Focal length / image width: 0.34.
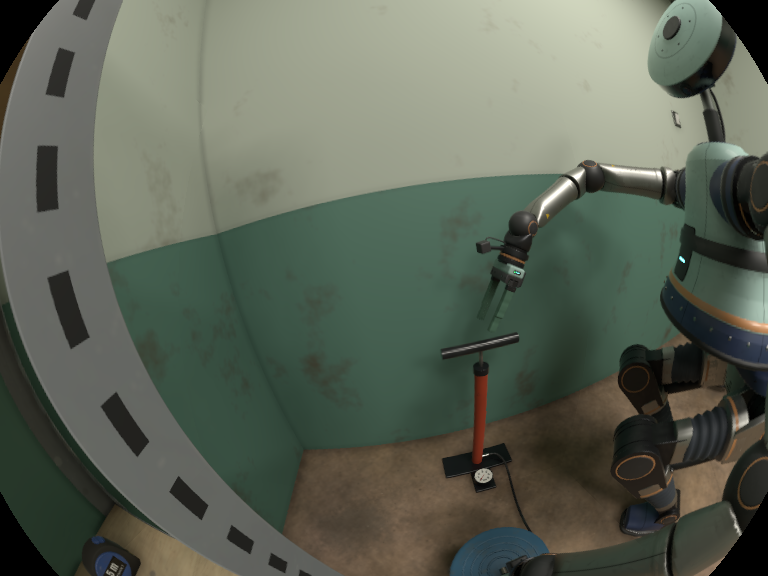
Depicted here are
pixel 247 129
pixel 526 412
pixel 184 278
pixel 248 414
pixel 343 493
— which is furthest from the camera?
pixel 526 412

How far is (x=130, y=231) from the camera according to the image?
0.341 m

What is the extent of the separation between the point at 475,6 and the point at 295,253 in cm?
102.2

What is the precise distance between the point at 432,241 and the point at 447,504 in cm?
81.1

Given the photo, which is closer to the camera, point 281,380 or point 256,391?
point 256,391

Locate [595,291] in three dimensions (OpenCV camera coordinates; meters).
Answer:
(0.783, 0.013, 0.749)

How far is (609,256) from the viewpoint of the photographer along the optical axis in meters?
0.711

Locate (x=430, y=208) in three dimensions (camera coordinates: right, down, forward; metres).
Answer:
(0.124, -0.211, 0.667)

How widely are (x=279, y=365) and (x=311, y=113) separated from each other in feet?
2.551

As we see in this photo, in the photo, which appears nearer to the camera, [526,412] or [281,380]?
[281,380]

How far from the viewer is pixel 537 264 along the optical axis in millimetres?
716

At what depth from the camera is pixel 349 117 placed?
593 mm

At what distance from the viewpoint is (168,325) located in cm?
42.9

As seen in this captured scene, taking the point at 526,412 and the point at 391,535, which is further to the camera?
the point at 526,412

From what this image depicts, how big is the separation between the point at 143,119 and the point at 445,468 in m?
1.339

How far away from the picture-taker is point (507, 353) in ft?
2.639

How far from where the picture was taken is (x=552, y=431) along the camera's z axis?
2.458ft

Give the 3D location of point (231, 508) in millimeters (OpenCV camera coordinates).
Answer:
(-67, 97, 72)

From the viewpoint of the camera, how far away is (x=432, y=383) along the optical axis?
82.8 centimetres

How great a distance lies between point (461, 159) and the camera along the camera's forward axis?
2.072ft

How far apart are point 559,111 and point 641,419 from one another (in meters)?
0.881

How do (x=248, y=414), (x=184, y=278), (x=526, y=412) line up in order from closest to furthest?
(x=184, y=278), (x=248, y=414), (x=526, y=412)

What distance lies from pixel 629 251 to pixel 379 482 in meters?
1.285
